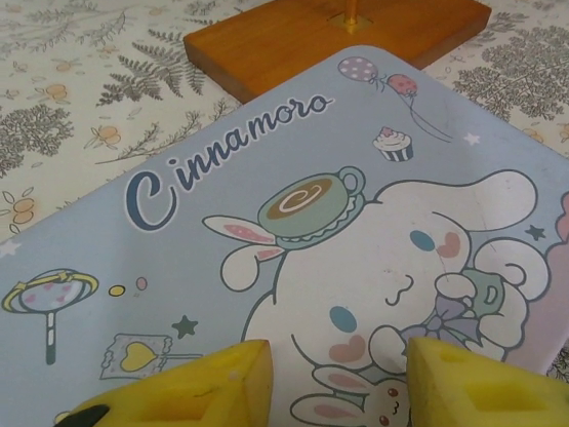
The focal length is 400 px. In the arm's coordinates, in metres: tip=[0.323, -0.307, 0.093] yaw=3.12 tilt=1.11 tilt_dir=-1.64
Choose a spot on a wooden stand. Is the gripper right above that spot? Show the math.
Wooden stand: pixel (411, 16)
Going straight down, the gripper lands at: (335, 375)
Offset right in the image ≈ 0.066 m
Offset up in the image ≈ 0.275 m
Image right, in the arm's axes = (cos(yaw), sin(yaw)) = (cos(3.12), sin(3.12)) = (-1.000, 0.022)
Image up, in the arm's axes = (-sin(yaw), cos(yaw)) = (-0.022, -1.000)
Move = offset right × image right + offset up × image up = 0.066 × (-1.000, 0.022) + 0.275 × (-0.022, -1.000) = (-0.072, -0.274) m
Target = tip + move = (0.323, -0.307) + (-0.072, -0.274) = (0.251, -0.581) m
Length of the move = √((-0.072)² + (-0.274)²) = 0.283 m
Lined up (within 0.02 m)? 0.283 ≥ 0.02, so no
